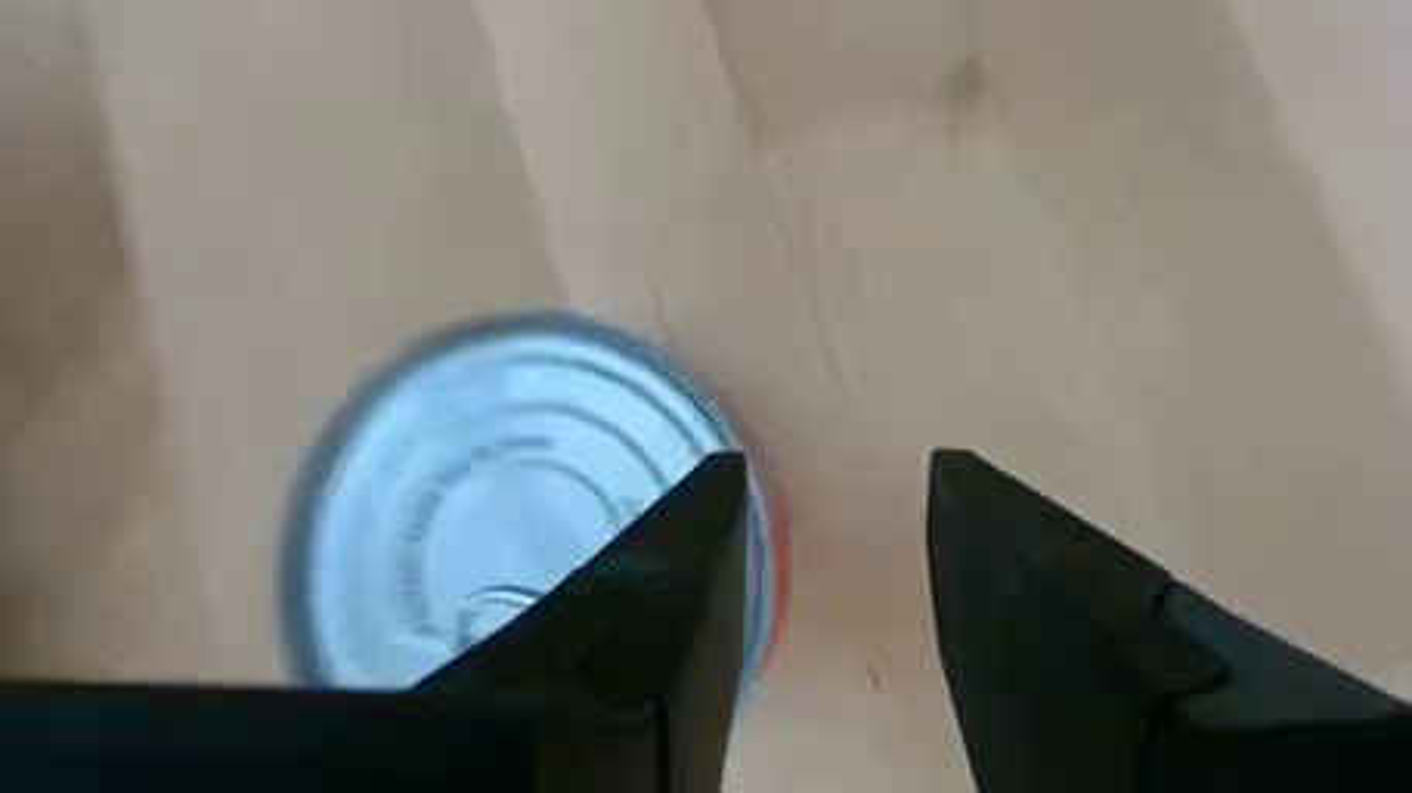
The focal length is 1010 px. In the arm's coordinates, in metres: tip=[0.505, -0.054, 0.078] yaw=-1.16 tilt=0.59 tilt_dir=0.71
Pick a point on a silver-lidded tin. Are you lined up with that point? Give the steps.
Silver-lidded tin: at (518, 435)
Going straight down, the gripper lands at: (892, 508)
Error right in the picture ≈ -0.053 m
Error up in the picture ≈ 0.010 m
Picture right, in the arm's axes = (cos(yaw), sin(yaw)) = (cos(-1.16), sin(-1.16)) = (0.399, -0.917)
Picture up, in the arm's axes = (-sin(yaw), cos(yaw)) = (0.917, 0.399)
Move = error right * picture right + error up * picture up = -0.053 * (0.399, -0.917) + 0.010 * (0.917, 0.399) = (-0.012, 0.053) m
Target = tip + move = (0.505, -0.054) + (-0.012, 0.053) = (0.493, -0.001) m
Length of the move = sqrt((-0.012)^2 + 0.053^2) = 0.054 m
Lined up (within 0.02 m)? 0.054 >= 0.02, so no
